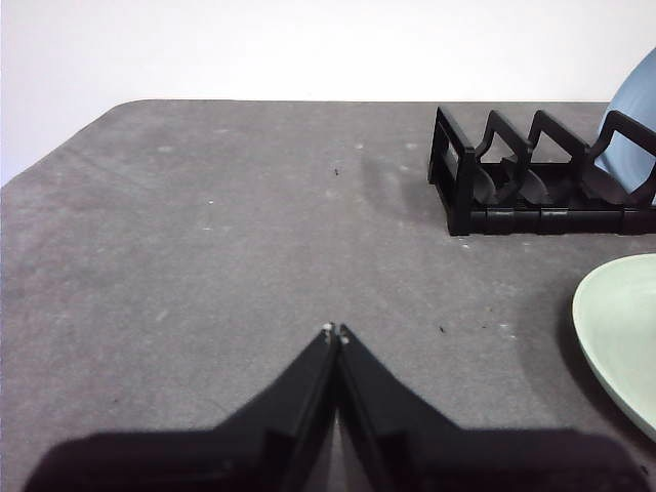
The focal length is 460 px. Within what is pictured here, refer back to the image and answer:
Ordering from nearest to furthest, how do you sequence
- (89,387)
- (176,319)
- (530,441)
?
(530,441) < (89,387) < (176,319)

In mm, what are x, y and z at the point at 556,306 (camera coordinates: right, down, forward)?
(152, 42, 324)

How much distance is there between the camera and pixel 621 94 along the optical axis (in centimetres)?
48.5

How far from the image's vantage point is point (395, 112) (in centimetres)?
69.3

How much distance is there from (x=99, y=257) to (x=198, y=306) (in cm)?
10.8

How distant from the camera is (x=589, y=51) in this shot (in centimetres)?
71.0

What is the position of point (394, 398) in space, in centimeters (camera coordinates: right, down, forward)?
(1.1, 2.9, 8.9)

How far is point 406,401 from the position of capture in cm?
8.8

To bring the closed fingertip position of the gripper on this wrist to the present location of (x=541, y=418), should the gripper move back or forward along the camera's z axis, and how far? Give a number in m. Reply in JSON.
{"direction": "forward", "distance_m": 0.115}

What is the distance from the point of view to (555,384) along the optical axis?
266 millimetres

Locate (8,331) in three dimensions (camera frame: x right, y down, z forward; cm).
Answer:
(-20.9, 5.4, 29.9)

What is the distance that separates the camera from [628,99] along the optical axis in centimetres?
47.9

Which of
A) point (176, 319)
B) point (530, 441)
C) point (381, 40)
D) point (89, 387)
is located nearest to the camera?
point (530, 441)

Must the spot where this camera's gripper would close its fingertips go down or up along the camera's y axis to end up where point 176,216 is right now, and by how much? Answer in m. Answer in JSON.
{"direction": "up", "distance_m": 0.054}

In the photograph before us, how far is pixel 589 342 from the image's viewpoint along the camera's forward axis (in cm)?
26.7

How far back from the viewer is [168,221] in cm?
41.5

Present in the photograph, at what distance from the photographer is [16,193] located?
46.0cm

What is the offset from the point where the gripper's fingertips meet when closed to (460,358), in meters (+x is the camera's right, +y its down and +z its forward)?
(0.076, 0.041, 0.150)

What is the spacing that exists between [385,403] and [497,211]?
340 millimetres

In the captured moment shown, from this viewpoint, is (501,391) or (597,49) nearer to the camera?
(501,391)

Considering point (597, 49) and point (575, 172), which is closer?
point (575, 172)

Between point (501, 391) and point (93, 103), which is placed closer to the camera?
point (501, 391)

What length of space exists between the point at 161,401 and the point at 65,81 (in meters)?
0.667

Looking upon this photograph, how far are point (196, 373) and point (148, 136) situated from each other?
0.425 meters

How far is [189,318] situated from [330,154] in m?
0.305

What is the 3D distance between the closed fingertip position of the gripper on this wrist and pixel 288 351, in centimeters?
16.0

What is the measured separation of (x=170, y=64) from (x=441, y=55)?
415 millimetres
